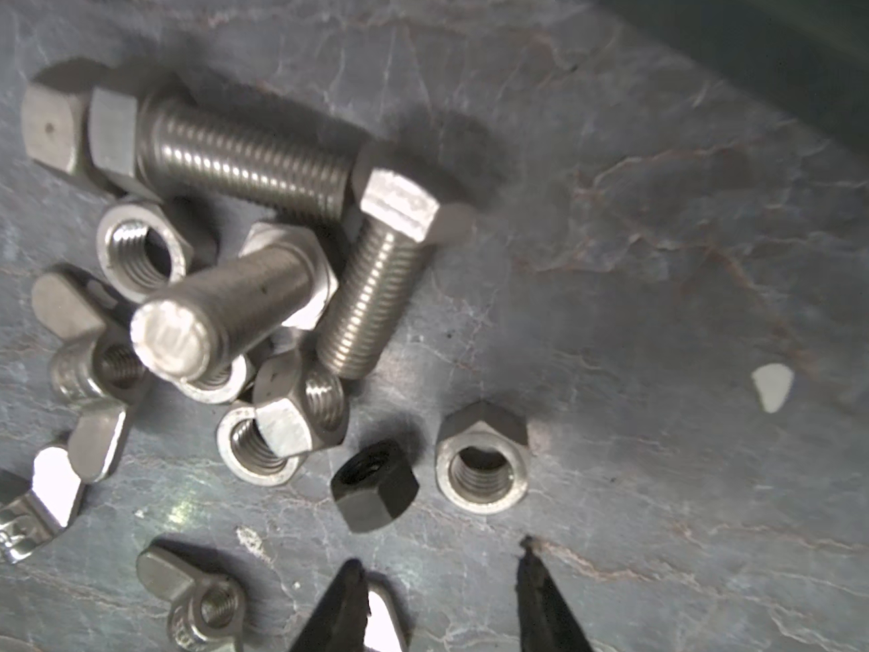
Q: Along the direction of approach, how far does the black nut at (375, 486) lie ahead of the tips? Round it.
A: 2 centimeters from the fingertips.
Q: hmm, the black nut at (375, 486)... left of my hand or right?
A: From what I can see, left.
